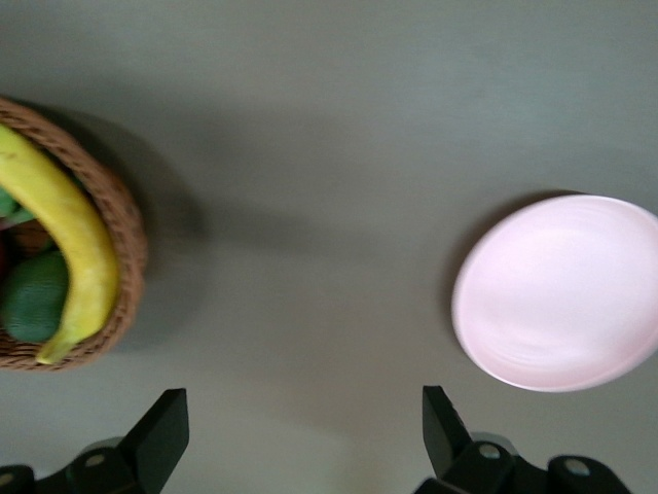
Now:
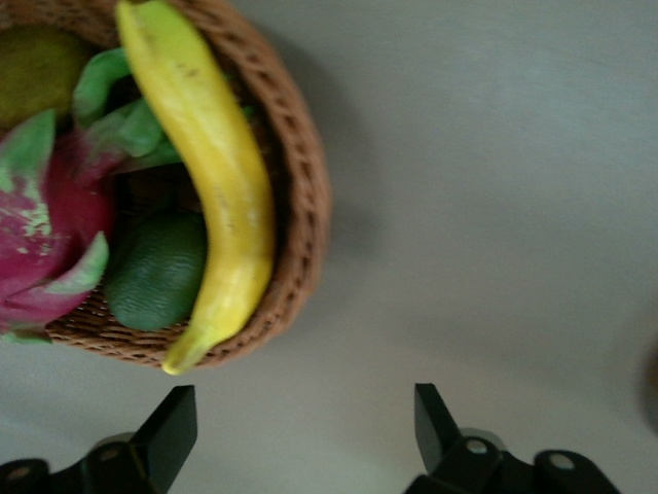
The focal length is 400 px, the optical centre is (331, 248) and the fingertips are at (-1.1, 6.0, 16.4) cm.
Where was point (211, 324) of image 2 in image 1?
[73, 325]
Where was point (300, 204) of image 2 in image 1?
[111, 229]
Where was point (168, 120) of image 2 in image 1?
[7, 189]
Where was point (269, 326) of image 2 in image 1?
[121, 320]
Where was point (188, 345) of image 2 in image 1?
[57, 341]
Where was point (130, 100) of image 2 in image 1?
out of view
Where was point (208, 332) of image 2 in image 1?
[72, 331]
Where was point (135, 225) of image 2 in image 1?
[15, 265]
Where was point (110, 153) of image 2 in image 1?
out of view
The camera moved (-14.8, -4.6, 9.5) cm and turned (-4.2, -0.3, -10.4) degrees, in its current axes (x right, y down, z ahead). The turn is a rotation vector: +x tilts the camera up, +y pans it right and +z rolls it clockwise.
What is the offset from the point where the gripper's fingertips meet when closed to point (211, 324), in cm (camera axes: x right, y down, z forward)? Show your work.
In image 1: (73, 325)
Lens distortion: small
With the camera's turn undone = (73, 325) rotated by (4.2, 0.3, 10.4) degrees = (71, 248)
Disparity in x = 71 - 211 = -140 px
Pixels from centre = 71 - 331 = -260 px
Depth = (focal length × move right - pixels from centre × move ahead) / disparity = (400 × (-14.8) - (-260) × 9.5) / (-140) = (-5920 - (-2470)) / (-140) = -3450 / (-140) = 24.6 cm
Right of the camera = (x - centre x) × depth / focal length = (211 - 331) × 24.6 / 400 = -7.4 cm
Down from the camera = (y - centre y) × depth / focal length = (324 - 248) × 24.6 / 400 = 4.7 cm
From the fingertips = (right, down, depth) - fingertips = (-7.4, 4.7, 24.6) - (-1.1, 6.0, 16.4) = (-6.3, -1.3, 8.2) cm
If I closed now, would that point be between the fingertips? no
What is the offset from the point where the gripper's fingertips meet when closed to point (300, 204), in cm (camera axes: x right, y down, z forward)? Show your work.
In image 1: (111, 229)
Lens distortion: small
With the camera's turn undone = (111, 229) rotated by (4.2, 0.3, 10.4) degrees = (121, 160)
Disparity in x = 121 - 300 = -179 px
Pixels from centre = 121 - 331 = -210 px
Depth = (focal length × move right - pixels from centre × move ahead) / disparity = (400 × (-14.8) - (-210) × 9.5) / (-179) = (-5920 - (-1995)) / (-179) = -3925 / (-179) = 21.9 cm
Right of the camera = (x - centre x) × depth / focal length = (300 - 331) × 21.9 / 400 = -1.7 cm
Down from the camera = (y - centre y) × depth / focal length = (204 - 248) × 21.9 / 400 = -2.4 cm
From the fingertips = (right, down, depth) - fingertips = (-1.7, -2.4, 21.9) - (-1.1, 6.0, 16.4) = (-0.6, -8.4, 5.5) cm
If I closed now, would that point be between the fingertips? no
